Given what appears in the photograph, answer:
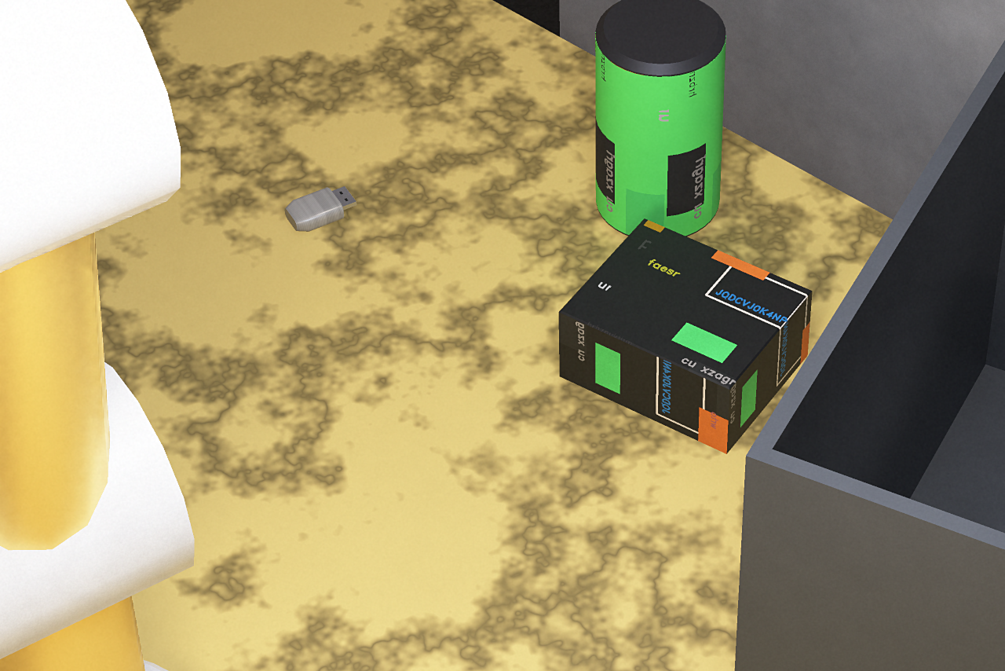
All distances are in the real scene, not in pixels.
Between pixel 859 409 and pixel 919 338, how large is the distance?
0.08 m

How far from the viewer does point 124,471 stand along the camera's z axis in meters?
1.11

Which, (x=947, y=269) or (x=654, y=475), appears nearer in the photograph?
(x=947, y=269)

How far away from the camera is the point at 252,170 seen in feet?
5.15

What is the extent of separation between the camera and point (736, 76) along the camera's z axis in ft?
6.98

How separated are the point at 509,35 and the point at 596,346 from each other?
28.8 centimetres

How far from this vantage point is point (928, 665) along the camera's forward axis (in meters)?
1.15

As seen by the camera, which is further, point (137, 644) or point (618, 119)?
point (618, 119)

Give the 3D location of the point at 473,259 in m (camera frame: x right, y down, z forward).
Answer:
(-0.015, -0.040, 1.516)

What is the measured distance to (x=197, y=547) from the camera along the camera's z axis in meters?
1.38

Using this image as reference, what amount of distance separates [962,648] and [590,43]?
1156 millimetres

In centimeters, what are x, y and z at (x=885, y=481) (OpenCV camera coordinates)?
(17.6, 6.7, 132.5)

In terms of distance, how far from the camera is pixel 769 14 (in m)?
2.06

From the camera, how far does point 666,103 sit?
1.45 metres

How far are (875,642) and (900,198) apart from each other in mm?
958

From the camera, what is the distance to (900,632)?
1.14 meters

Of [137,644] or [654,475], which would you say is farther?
[654,475]
